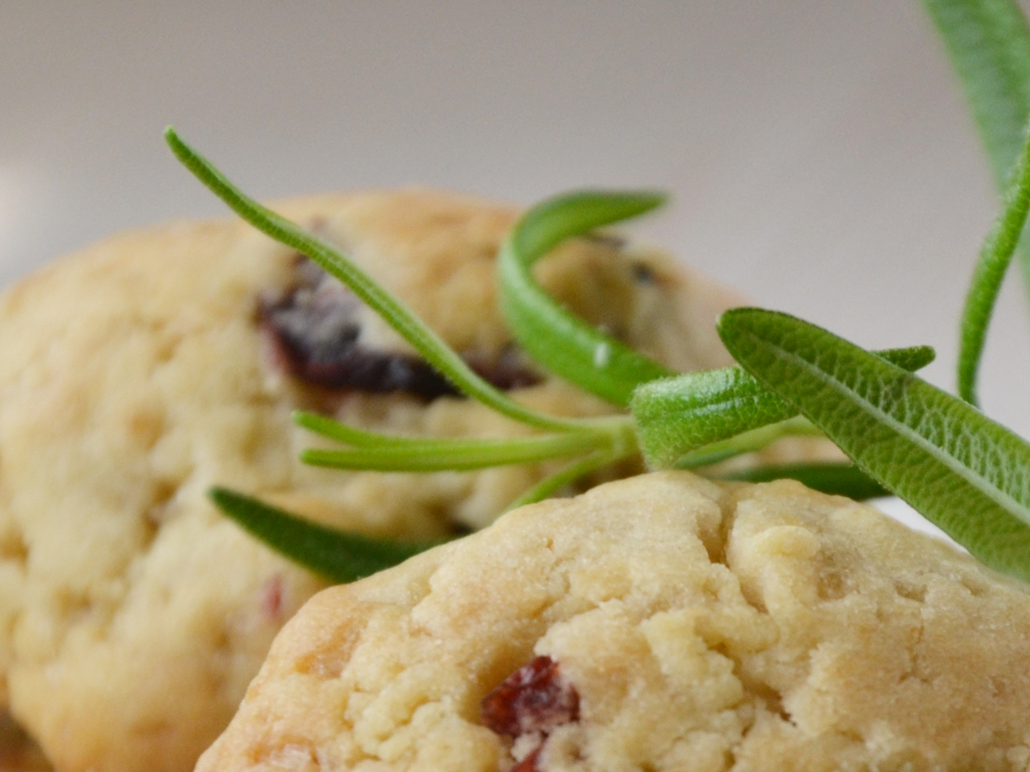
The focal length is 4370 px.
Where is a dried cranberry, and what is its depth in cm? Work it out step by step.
Pixel: (357, 351)
Endpoints: (260, 314), (524, 388)
Span in the image = √((524 − 260)² + (388 − 314)²) = 274 px
True span ≈ 1.4 cm
Distance = focal length × true span / span in the image = 4370 × 1.4 / 274 = 22.3 cm
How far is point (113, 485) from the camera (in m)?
0.226
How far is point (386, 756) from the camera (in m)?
0.197
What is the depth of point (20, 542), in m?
0.227
